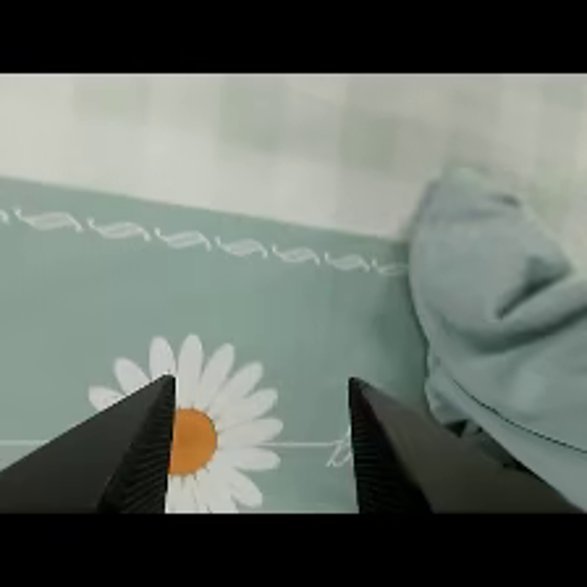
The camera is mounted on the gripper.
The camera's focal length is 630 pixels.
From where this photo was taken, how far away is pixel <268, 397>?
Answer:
~367 mm
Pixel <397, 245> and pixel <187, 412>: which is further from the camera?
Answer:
pixel <397, 245>
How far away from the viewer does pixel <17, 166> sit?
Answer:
~305 mm
